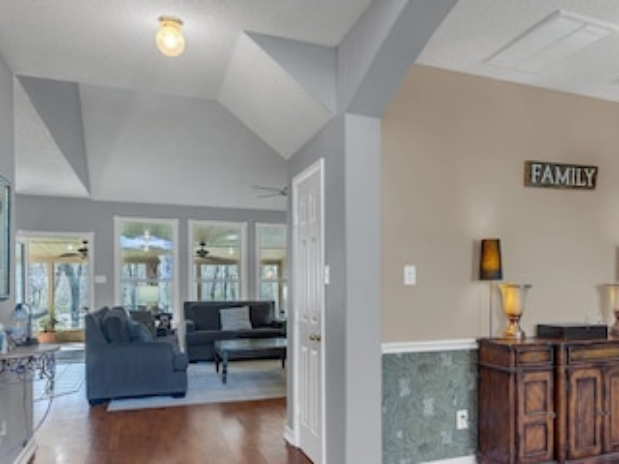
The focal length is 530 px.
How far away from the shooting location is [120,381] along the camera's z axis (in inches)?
226

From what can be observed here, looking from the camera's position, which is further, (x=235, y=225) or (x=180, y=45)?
(x=235, y=225)

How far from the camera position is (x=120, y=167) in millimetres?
8685

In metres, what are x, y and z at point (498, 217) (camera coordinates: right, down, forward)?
(1.33, -0.10, 3.59)

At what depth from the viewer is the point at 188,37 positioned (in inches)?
132

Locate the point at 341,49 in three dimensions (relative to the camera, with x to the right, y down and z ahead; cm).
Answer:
(21, -107, 326)

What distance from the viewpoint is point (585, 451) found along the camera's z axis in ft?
10.4

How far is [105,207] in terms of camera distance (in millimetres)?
9572

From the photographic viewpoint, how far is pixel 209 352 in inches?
323

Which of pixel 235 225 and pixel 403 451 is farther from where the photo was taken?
pixel 235 225

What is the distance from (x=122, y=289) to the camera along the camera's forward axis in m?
9.56

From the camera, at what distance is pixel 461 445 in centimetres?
335

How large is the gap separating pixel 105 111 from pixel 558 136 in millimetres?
5774

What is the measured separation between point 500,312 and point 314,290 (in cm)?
131

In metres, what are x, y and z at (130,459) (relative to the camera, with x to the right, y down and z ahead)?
(-1.26, 1.64, 3.87)

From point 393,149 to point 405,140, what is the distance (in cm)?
11

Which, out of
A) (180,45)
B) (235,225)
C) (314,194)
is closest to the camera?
(180,45)

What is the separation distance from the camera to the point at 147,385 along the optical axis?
578 centimetres

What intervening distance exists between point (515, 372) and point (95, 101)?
6.17 m

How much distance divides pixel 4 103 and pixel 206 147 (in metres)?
4.90

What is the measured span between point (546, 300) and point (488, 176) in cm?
101

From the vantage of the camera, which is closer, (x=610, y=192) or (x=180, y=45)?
(x=180, y=45)

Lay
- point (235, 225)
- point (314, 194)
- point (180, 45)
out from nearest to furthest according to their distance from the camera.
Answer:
point (180, 45) → point (314, 194) → point (235, 225)
